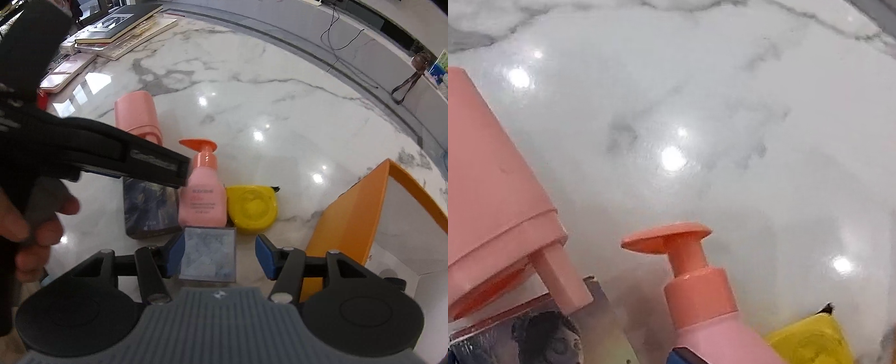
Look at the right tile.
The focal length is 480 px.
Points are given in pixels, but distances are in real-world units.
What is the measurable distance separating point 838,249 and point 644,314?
0.126 meters

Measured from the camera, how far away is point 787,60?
318 mm

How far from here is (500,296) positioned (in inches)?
6.59

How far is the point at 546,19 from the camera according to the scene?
245 millimetres

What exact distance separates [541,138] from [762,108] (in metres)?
0.135

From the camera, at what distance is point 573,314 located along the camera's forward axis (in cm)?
13.9

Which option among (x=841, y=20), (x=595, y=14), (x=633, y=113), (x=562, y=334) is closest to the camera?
(x=562, y=334)

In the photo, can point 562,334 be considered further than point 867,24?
No

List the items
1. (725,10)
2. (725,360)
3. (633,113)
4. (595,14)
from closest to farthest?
(725,360)
(633,113)
(595,14)
(725,10)

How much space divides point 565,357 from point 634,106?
14.1cm

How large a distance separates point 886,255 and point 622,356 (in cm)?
20.4

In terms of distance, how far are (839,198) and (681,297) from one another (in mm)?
144

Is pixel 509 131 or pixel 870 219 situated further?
pixel 870 219

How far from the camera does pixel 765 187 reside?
25.4cm

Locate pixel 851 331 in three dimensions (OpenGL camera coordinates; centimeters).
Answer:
(9.9, -7.5, -23.9)

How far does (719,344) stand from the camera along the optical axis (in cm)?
16.3

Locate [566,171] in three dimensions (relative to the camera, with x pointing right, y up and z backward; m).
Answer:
(-0.045, 0.005, -0.207)

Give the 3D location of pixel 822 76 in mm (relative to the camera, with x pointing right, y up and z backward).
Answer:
(109, 75, -328)

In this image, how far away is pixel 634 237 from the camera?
17.0 centimetres

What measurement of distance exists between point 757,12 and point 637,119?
0.502ft

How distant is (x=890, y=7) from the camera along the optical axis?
1.485m

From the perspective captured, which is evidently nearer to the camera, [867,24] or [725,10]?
[725,10]

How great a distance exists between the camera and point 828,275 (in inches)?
9.76
